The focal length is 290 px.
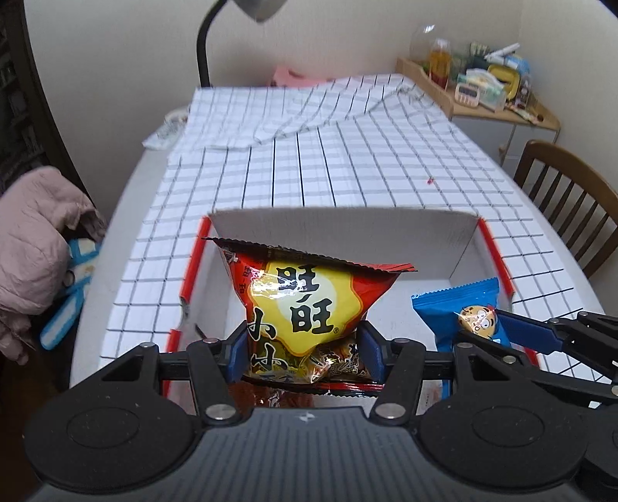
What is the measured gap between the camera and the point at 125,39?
0.567 meters

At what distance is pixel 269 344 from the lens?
12.4 cm

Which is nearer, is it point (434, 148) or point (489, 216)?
point (489, 216)

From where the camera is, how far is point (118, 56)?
60.1 cm

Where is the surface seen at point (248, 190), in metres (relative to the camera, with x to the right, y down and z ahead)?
(-0.094, -0.110, 0.462)

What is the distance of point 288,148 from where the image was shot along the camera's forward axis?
547 mm

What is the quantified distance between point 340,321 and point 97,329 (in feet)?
1.123

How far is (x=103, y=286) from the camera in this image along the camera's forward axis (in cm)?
34.3

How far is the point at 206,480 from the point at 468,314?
164 millimetres

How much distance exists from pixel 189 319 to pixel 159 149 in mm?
545

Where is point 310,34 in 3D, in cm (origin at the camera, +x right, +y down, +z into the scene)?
(1.5, -70.1, 71.2)

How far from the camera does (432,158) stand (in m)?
0.521

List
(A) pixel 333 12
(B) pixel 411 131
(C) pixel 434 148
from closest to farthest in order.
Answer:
1. (C) pixel 434 148
2. (B) pixel 411 131
3. (A) pixel 333 12

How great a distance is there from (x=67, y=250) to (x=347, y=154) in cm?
79.2

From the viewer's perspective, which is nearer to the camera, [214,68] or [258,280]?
[258,280]

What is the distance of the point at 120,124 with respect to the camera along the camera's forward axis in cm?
78.1

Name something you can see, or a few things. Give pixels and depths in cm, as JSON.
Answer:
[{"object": "red-and-yellow snack bag", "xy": [305, 309], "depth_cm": 12.7}, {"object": "blue cookie packet", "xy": [456, 309], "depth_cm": 16.1}, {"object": "open red box", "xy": [498, 263], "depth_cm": 22.4}, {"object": "black-grid white tablecloth", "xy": [348, 170], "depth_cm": 49.2}]

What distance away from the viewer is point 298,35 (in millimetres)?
713
